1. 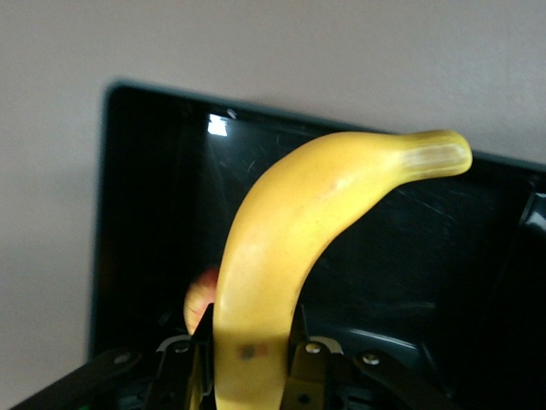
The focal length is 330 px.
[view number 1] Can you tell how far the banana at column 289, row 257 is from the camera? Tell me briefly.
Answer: Close to 11.8cm.
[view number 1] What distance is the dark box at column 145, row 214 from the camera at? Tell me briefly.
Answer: Close to 27.1cm.
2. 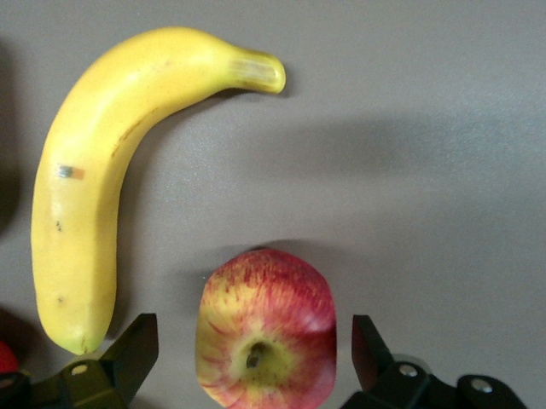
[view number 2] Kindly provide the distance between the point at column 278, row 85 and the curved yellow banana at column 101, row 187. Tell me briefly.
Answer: About 9.9cm apart.
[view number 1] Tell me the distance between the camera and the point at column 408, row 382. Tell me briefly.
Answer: 9.7cm.
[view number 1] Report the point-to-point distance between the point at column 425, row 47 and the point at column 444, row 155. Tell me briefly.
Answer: 17.7cm or so.
